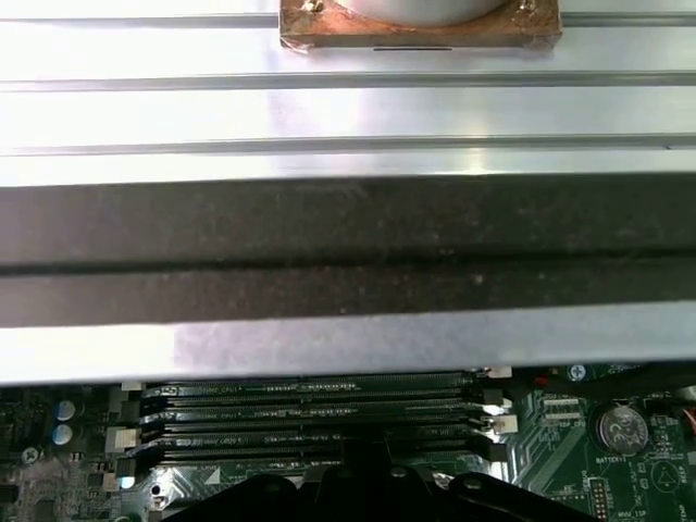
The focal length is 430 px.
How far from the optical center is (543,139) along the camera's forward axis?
235 millimetres

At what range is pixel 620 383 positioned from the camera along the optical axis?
18.4 centimetres

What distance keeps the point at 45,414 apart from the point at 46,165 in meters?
0.13

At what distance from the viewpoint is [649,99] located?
0.24 meters

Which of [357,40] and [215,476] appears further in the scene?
[357,40]

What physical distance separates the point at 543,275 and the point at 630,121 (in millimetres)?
254

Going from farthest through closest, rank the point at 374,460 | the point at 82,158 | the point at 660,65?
the point at 660,65, the point at 82,158, the point at 374,460

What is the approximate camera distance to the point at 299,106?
23.4 centimetres

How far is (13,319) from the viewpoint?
1.52 inches

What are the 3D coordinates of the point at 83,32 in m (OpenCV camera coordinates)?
(-0.148, -0.131, 0.238)

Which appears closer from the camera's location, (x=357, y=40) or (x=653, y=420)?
(x=653, y=420)

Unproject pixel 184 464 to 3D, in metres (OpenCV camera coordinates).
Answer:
(-0.067, 0.080, 0.173)

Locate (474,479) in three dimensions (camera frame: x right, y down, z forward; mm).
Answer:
(30, 51, 101)

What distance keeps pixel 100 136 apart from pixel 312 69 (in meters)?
0.12

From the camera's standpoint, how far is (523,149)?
234mm

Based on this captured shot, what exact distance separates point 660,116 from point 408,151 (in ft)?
0.48

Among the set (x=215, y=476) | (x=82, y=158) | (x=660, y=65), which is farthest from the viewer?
(x=660, y=65)

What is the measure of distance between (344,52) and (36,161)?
174 millimetres

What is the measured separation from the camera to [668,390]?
0.18m

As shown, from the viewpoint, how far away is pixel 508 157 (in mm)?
233

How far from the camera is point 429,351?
40mm

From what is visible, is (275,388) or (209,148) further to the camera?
(209,148)
